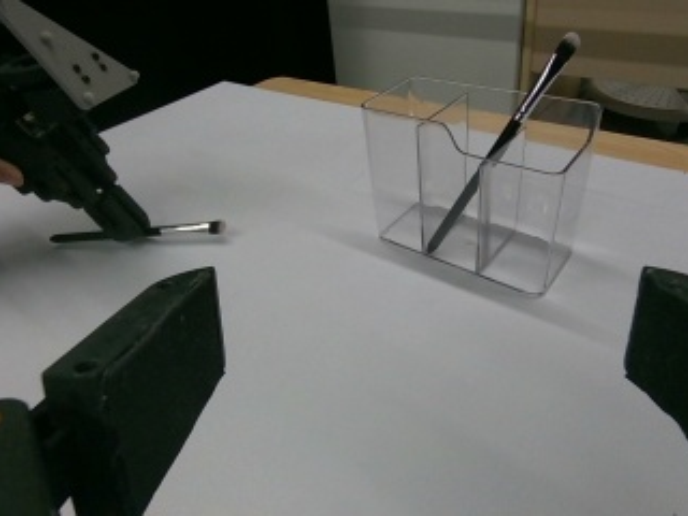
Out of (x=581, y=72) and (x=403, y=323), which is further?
(x=581, y=72)

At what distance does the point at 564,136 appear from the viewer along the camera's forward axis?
0.264 m

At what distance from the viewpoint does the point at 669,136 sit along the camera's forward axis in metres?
1.582

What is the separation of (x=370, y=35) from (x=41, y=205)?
4.910ft

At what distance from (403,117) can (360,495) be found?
196mm

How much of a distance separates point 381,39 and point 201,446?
170.2 cm

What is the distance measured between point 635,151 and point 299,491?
1.402ft

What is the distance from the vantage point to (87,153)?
0.354 meters

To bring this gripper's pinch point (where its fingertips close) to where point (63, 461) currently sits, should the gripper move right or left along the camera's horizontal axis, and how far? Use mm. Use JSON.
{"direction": "left", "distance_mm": 53}

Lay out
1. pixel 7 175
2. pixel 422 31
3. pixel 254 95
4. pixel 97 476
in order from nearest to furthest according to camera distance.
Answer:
pixel 97 476, pixel 7 175, pixel 254 95, pixel 422 31

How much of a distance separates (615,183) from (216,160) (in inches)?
14.87

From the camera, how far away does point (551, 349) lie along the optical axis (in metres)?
0.244

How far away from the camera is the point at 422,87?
311 millimetres

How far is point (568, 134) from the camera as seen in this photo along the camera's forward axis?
0.261m

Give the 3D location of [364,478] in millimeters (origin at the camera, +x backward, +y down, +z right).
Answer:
(-207, 98, 9)

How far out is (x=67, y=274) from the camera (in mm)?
367

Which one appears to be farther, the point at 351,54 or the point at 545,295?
the point at 351,54

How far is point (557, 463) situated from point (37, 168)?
0.353 meters

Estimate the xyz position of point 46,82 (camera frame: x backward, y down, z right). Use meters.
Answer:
(-0.295, -0.106, -0.179)

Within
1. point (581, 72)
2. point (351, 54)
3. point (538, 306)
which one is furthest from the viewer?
point (351, 54)

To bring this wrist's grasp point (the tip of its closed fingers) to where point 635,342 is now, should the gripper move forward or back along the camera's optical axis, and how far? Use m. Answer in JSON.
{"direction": "back", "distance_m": 0.021}

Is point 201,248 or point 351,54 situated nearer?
point 201,248

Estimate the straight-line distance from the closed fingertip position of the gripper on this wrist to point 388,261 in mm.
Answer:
213

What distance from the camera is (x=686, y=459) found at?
18.8 centimetres

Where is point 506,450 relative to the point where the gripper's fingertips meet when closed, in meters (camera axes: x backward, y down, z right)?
(-0.094, 0.080, 0.055)

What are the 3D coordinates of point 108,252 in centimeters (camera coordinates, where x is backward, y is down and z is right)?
(-38.2, -0.4, -18.4)

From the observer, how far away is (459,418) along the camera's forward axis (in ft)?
0.727
